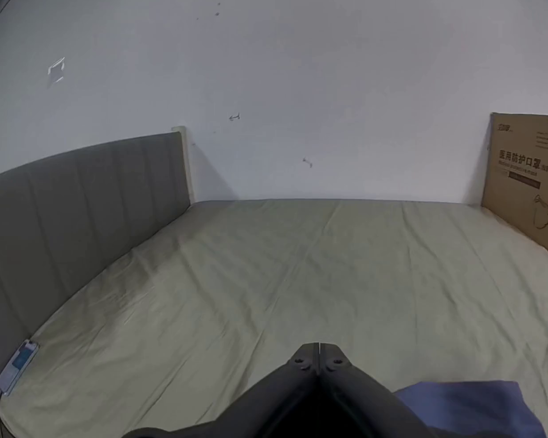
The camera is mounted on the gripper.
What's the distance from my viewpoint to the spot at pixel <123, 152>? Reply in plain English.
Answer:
Looks like 75.2 centimetres.
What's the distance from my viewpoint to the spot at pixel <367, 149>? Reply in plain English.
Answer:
Looks like 105.1 centimetres.
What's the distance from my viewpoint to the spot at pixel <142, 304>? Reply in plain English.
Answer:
Looks like 48.9 centimetres.
